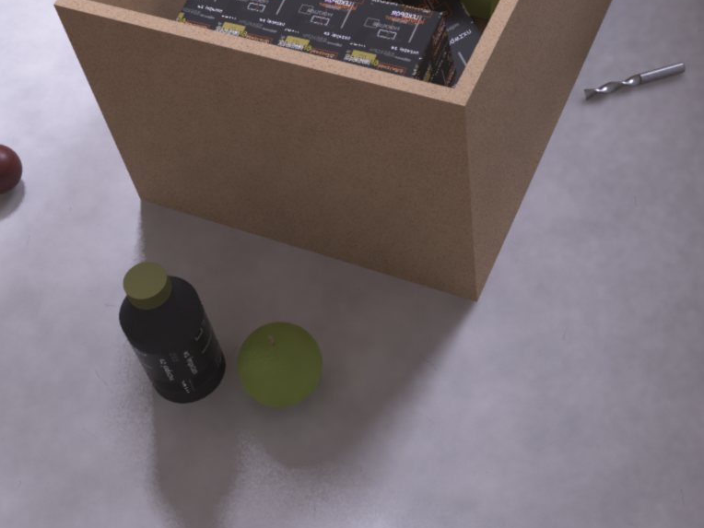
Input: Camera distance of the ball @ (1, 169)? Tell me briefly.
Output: Its depth is about 96.6 cm.
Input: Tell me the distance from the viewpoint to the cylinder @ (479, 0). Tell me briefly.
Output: That's 101.9 cm.
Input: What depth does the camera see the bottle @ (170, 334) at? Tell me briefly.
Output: About 78.8 cm.
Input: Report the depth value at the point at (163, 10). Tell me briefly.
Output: About 90.5 cm.
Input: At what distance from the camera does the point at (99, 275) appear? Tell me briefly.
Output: It's 93.6 cm away.
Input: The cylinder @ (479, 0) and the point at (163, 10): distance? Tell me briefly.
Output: My estimate is 28.4 cm.
